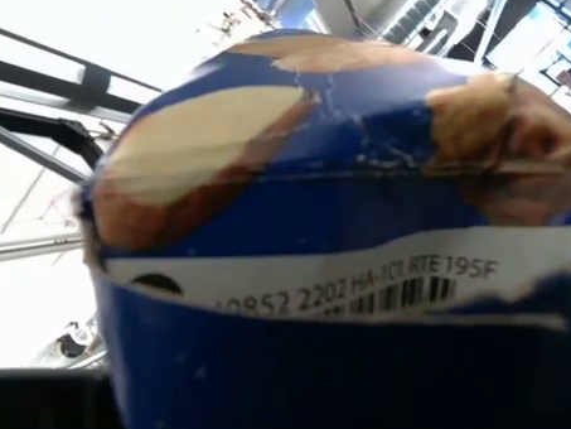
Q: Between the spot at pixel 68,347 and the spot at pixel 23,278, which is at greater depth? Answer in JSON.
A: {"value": "spot at pixel 68,347"}
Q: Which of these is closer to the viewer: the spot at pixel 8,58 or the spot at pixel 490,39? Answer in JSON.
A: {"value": "spot at pixel 8,58"}
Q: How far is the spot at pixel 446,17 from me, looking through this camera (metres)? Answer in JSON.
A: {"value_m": 5.04}
